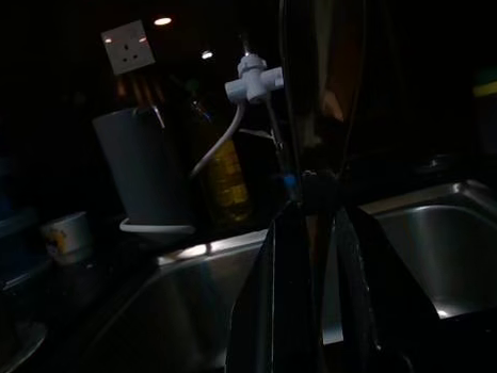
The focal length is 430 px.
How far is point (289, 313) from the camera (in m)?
0.07
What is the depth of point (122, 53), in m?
0.78
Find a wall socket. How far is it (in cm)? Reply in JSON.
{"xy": [128, 48], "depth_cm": 78.3}
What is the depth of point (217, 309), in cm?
68.6
